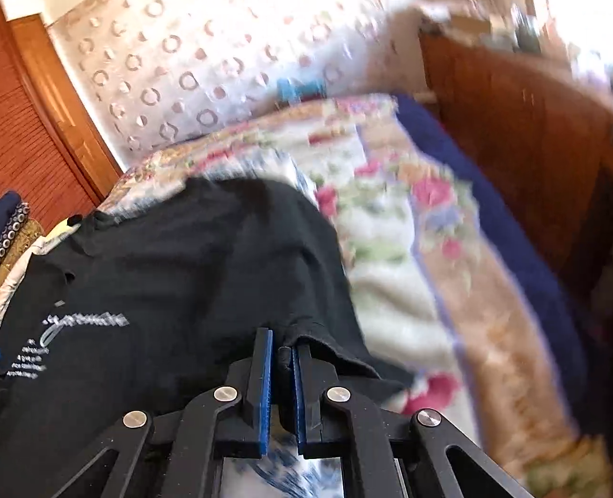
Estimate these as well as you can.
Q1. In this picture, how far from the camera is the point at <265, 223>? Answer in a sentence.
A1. The distance between the lens and the point at <265, 223> is 0.24m.

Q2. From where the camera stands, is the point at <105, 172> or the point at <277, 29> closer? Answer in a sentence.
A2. Between the point at <105, 172> and the point at <277, 29>, the one more in the foreground is the point at <277, 29>.

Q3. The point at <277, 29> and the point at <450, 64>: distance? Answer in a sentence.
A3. The Euclidean distance from the point at <277, 29> to the point at <450, 64> measures 1.03m.

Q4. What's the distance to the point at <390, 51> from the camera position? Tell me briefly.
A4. The point at <390, 51> appears at a camera distance of 1.51m.

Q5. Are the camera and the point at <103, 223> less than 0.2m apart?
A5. No.

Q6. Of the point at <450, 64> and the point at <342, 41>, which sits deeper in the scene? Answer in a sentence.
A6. As for the point at <450, 64> and the point at <342, 41>, the farther away is the point at <342, 41>.

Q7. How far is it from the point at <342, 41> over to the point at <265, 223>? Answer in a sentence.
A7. The distance separating the point at <342, 41> and the point at <265, 223> is roughly 1.79m.

